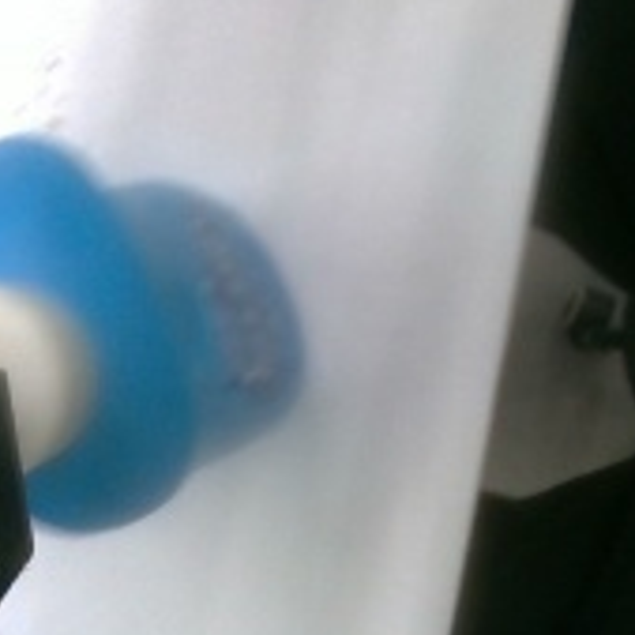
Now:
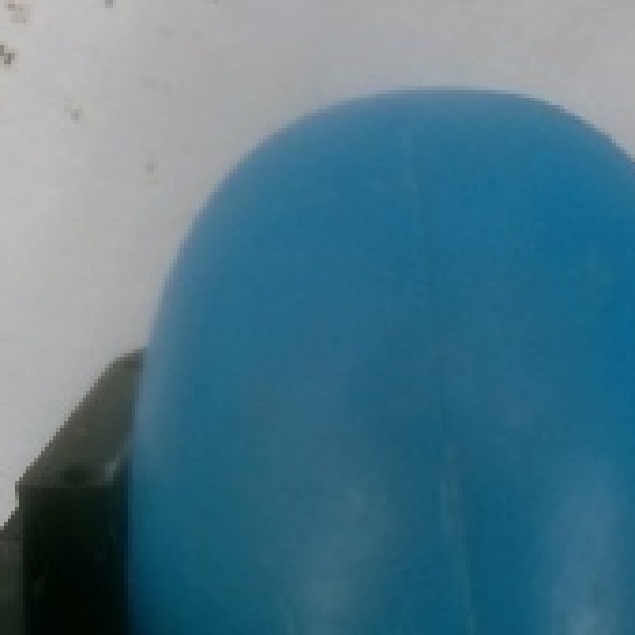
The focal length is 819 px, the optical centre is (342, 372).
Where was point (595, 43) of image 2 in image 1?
[278, 127]
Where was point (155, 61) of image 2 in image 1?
hidden
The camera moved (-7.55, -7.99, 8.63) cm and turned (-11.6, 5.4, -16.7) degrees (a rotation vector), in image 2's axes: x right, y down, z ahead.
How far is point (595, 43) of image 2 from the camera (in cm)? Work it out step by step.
Same point in image 1: (278, 127)
Lens distortion: small
With the camera's turn undone = (278, 127) rotated by (11.6, -5.4, 16.7) degrees = (298, -90)
Shift in x = 298 − 595 = -297 px
Pixels from centre = 298 − 342 = -44 px
Depth = (focal length × move right − pixels from centre × move ahead) ÷ shift = (819 × (-7.55) − (-44) × 8.63) ÷ (-297) = (-6183.45 − (-379.72)) ÷ (-297) = -5803.73 ÷ (-297) = 19.5 cm
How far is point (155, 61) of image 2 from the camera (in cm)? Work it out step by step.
Same point in image 1: hidden, so can't triangulate
Estimated depth ≈ 20.0 cm
